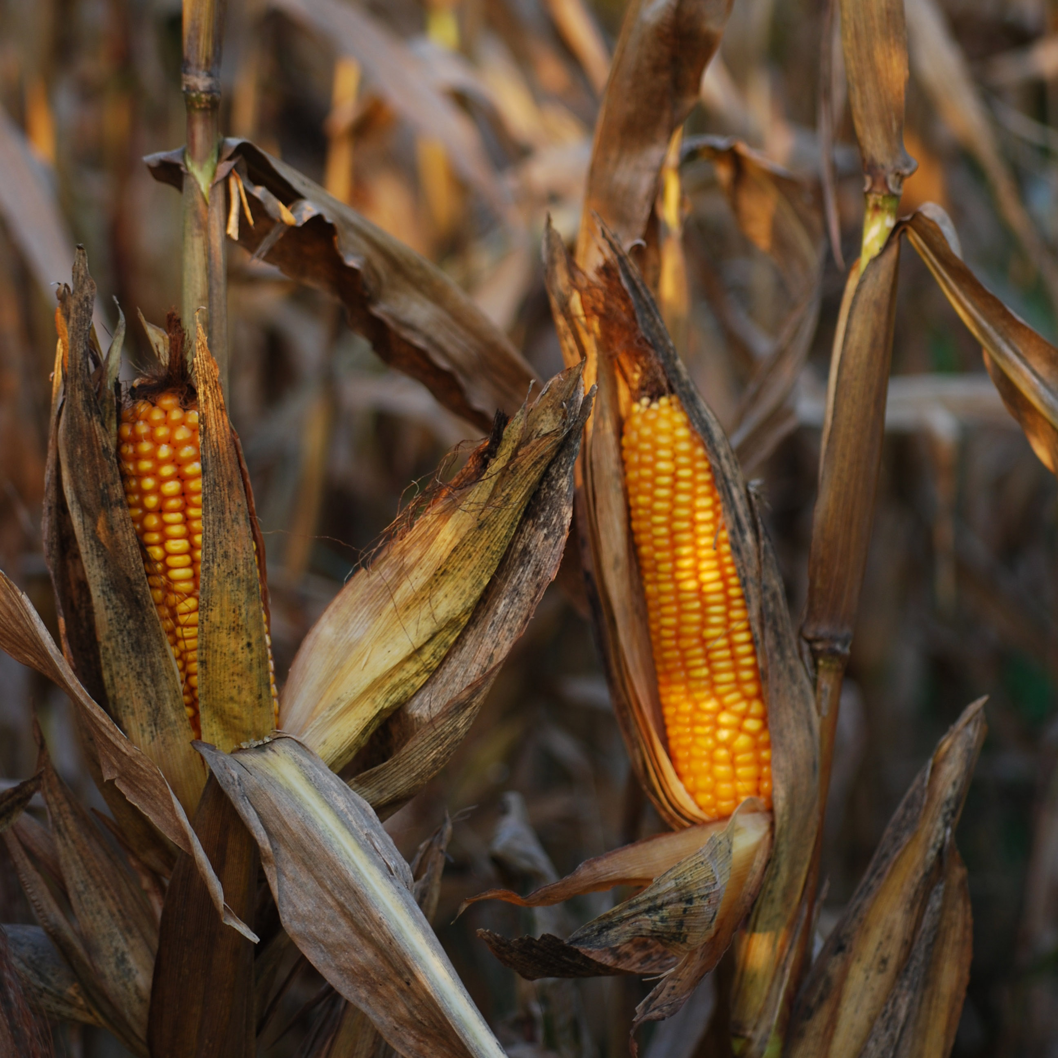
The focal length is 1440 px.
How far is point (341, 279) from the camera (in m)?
0.64
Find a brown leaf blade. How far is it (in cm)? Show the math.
Location: (229, 581)
Edges: (200, 324), (238, 743)
Size in pixels = √((238 - 200)² + (743 - 324)²) = 421 px
True size ≈ 15.2 cm
Depth = focal length × true size / size in pixels = 1440 × 15.2 / 421 = 52.0 cm
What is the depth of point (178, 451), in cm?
52.9
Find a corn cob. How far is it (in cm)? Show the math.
Location: (695, 612)
Edges: (654, 402), (733, 808)
Size in pixels = √((733 - 654)² + (808 - 402)²) = 414 px
True size ≈ 17.1 cm
Depth = focal length × true size / size in pixels = 1440 × 17.1 / 414 = 59.5 cm
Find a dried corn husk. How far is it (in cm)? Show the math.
Location: (624, 606)
Edges: (550, 231), (783, 971)
Size in pixels = √((783 - 550)² + (971 - 231)²) = 776 px
True size ≈ 32.3 cm
Depth = focal length × true size / size in pixels = 1440 × 32.3 / 776 = 59.9 cm
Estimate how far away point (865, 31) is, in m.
0.59
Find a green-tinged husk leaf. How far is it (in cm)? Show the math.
Location: (116, 567)
Edges: (78, 250), (184, 804)
Size in pixels = √((184 - 78)² + (804 - 250)²) = 564 px
True size ≈ 20.7 cm
Depth = focal length × true size / size in pixels = 1440 × 20.7 / 564 = 52.9 cm
